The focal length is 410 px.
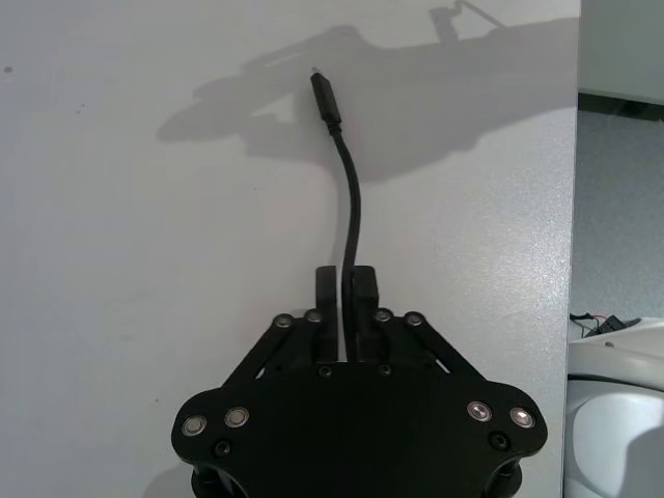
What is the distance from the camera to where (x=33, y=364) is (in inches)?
7.56

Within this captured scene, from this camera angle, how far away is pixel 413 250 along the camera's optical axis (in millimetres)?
194

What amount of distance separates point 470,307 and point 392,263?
0.040 m

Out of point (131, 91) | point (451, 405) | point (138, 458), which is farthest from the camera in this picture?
point (131, 91)

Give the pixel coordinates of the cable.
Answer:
(352, 196)

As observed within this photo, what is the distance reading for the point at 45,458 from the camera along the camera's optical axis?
0.577ft

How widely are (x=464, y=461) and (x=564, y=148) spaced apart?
0.581 ft

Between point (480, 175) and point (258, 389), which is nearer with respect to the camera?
point (258, 389)

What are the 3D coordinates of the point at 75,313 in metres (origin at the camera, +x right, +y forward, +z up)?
(-0.126, 0.200, -0.031)

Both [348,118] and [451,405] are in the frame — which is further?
[348,118]

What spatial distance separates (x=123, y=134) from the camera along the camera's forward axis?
234 mm

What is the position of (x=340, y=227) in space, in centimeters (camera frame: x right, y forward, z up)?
(0.5, 20.3, 1.1)

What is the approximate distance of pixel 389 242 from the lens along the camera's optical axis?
19.7 centimetres

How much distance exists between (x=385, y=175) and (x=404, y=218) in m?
0.026

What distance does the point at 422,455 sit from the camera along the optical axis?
9.4 cm

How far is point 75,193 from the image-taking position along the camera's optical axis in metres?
0.224

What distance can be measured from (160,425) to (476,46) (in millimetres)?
261

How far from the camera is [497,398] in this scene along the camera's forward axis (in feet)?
0.354
